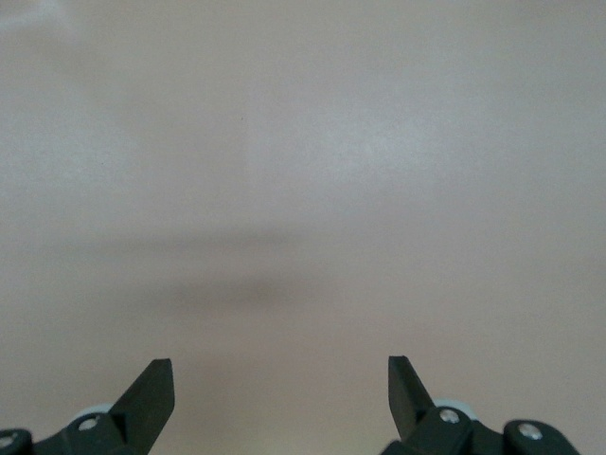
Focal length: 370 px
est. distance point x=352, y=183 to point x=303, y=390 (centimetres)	37.9
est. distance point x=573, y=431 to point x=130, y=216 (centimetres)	87.7
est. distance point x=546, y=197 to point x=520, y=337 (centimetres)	24.7
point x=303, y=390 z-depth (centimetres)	66.0
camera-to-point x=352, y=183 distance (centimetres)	61.1
